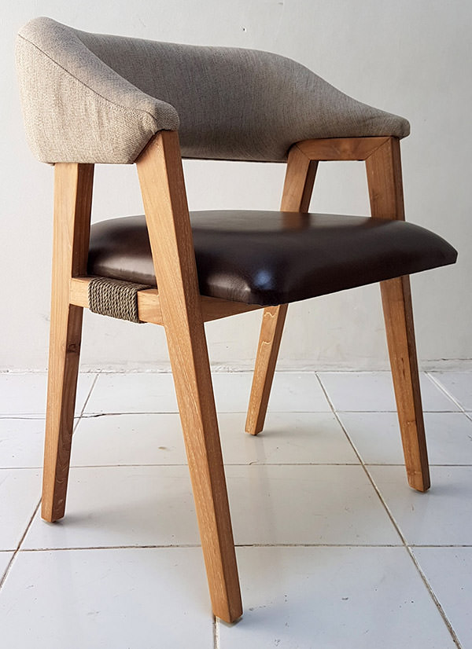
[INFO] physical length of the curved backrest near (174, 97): 2.0 feet
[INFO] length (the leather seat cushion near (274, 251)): 1.7 feet
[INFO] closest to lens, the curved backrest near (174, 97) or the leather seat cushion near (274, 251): the leather seat cushion
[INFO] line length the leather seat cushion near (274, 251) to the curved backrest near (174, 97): 1.6 feet
